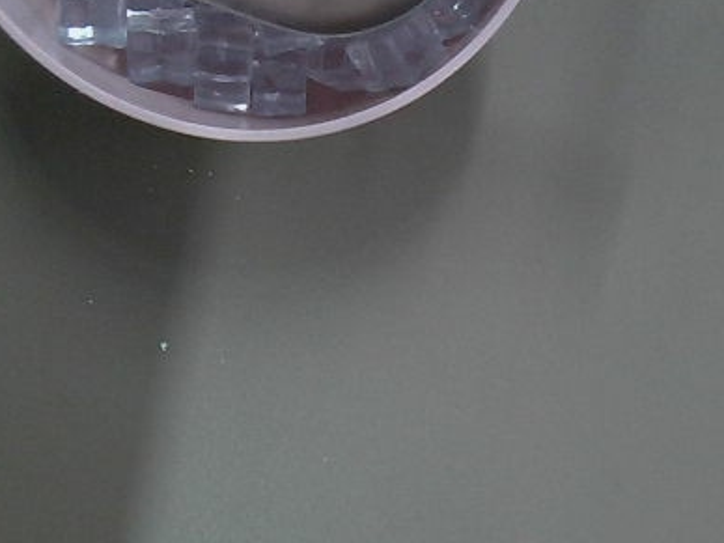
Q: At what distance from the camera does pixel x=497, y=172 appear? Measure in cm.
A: Pixel x=497, y=172 has a depth from the camera of 36.9 cm.
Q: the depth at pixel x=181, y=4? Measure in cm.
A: The distance from the camera to pixel x=181, y=4 is 30.6 cm.
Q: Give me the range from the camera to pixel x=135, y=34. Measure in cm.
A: Pixel x=135, y=34 appears at a camera distance of 30.6 cm.
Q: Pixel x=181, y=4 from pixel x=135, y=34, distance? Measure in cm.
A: The straight-line distance between pixel x=181, y=4 and pixel x=135, y=34 is 1.9 cm.
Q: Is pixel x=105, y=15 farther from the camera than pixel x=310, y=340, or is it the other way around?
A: Comparing how far pixel x=105, y=15 and pixel x=310, y=340 are from the camera, the farther is pixel x=310, y=340.
